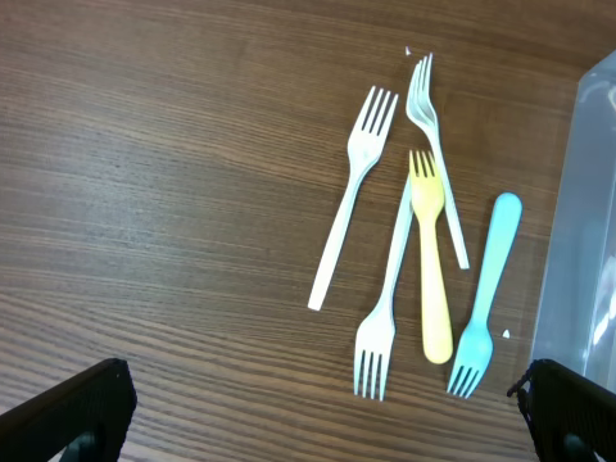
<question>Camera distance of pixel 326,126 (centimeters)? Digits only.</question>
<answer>31.8</answer>
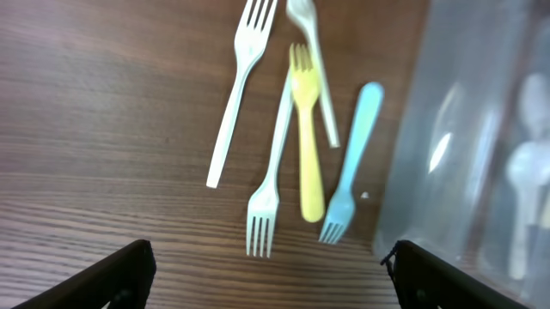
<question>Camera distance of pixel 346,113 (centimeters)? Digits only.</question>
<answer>26.6</answer>
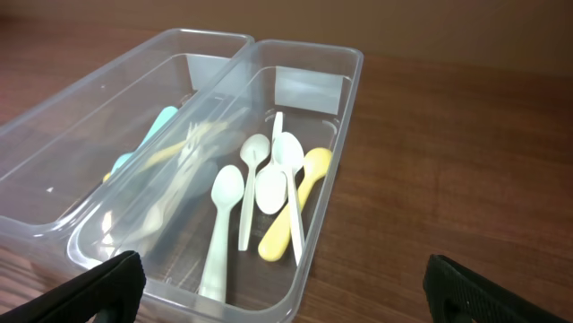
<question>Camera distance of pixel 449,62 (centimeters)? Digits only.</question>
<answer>53.7</answer>
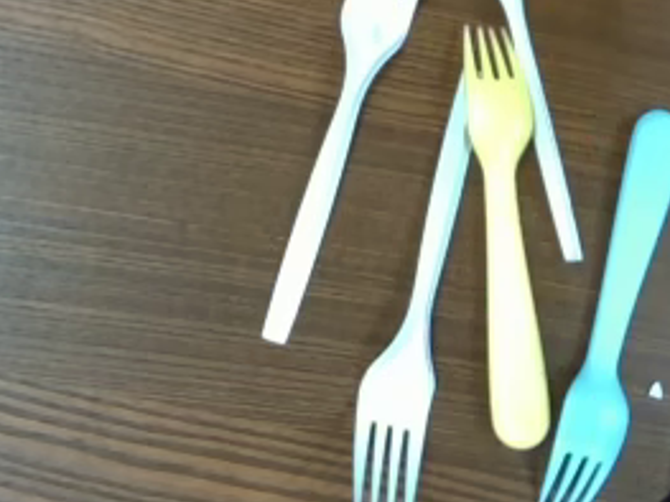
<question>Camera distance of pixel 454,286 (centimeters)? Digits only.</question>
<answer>31.1</answer>
